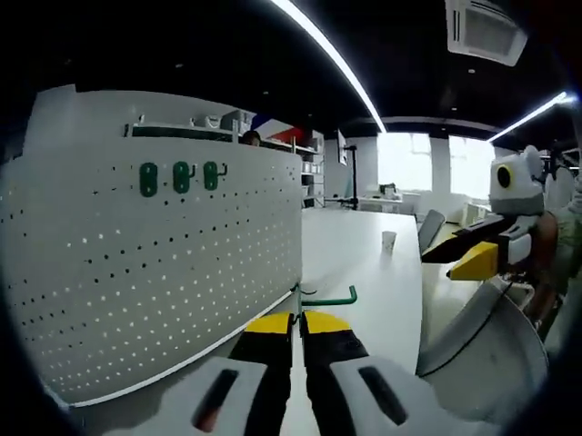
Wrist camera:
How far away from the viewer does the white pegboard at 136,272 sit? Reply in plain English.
18 cm from the camera.
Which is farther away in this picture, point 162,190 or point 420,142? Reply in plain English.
The more distant is point 420,142.
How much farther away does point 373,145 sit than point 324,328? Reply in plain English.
Around 519 cm, I think.
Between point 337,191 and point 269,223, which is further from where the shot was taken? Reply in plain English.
Point 337,191 is further.
